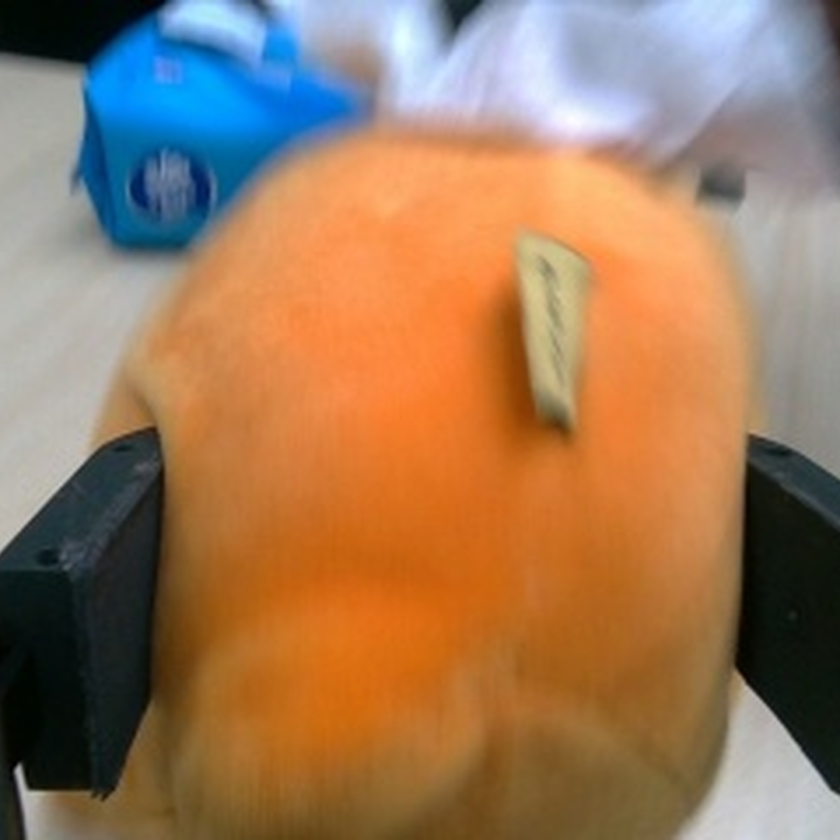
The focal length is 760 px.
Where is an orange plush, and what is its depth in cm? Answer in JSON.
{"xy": [435, 509], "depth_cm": 6.9}
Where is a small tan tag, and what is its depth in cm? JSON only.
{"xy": [551, 330], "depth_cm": 7.2}
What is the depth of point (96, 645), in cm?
6.6
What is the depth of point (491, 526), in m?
0.069
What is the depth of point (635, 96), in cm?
11.0
